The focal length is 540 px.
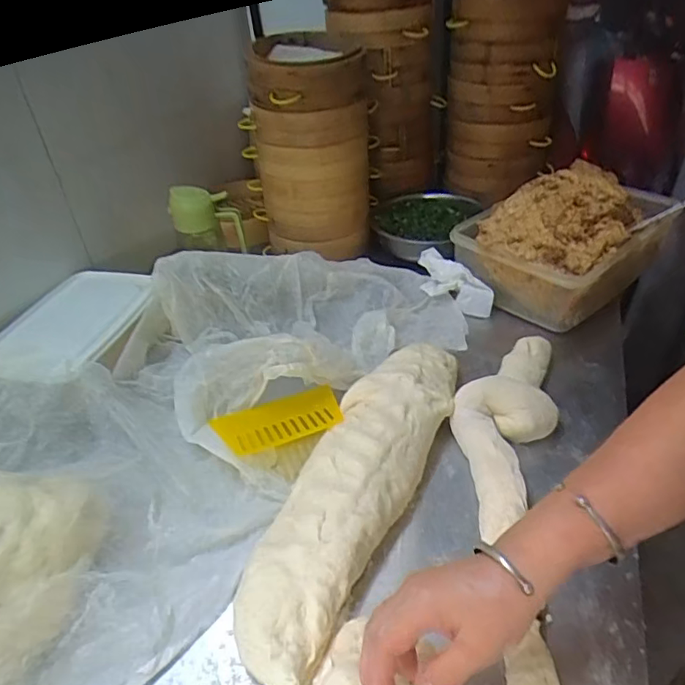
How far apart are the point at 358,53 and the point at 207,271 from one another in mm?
387

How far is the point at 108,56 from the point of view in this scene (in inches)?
30.02

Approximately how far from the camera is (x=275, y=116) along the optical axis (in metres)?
0.77

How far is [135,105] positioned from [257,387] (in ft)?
1.73

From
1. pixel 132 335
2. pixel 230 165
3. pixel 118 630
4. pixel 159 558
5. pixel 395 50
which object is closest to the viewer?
pixel 118 630

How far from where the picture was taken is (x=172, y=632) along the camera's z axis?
448 millimetres

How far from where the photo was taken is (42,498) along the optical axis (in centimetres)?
47.8

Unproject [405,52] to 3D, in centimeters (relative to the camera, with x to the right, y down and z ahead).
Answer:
(10.1, -47.0, 87.8)

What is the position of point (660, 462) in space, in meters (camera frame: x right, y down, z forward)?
(0.209, 0.079, 0.357)

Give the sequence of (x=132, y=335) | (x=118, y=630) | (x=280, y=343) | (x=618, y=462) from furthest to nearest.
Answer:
(x=132, y=335) > (x=280, y=343) > (x=118, y=630) > (x=618, y=462)

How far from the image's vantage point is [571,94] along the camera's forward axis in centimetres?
203.5

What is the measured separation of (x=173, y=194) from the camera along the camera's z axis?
2.388 feet

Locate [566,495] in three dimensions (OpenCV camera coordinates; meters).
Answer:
(0.152, 0.103, 0.368)

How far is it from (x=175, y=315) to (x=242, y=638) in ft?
1.46

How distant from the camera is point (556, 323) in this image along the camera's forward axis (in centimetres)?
72.7

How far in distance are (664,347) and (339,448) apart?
37.06 inches

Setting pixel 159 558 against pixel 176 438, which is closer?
pixel 159 558

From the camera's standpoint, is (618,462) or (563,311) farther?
(563,311)

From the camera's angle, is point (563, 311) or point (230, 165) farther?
point (230, 165)

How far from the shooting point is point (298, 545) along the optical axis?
17.98 inches

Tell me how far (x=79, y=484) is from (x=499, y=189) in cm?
81.9

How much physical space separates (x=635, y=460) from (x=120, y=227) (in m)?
0.84

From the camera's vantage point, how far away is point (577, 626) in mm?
444
